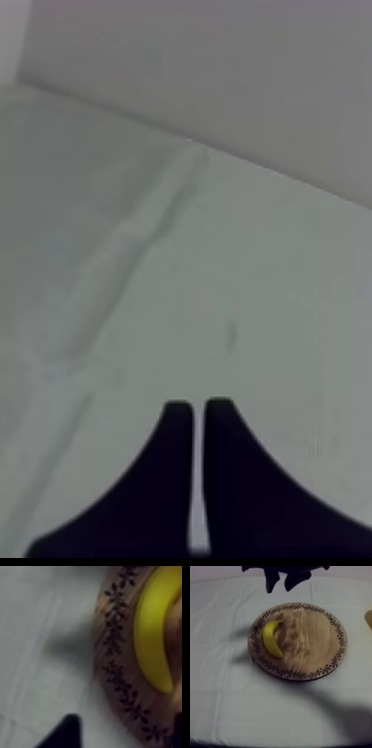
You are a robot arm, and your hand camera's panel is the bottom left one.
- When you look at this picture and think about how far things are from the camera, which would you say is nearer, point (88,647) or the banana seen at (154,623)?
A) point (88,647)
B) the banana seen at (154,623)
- B
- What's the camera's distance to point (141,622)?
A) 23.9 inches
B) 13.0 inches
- B
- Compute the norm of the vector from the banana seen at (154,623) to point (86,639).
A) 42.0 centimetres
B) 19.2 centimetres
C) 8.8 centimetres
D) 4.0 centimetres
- C
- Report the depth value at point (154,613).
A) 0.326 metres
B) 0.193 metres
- A
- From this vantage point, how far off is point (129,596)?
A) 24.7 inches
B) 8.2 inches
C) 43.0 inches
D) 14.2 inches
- D
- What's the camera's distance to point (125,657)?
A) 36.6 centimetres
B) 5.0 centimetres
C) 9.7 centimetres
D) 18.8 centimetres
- A
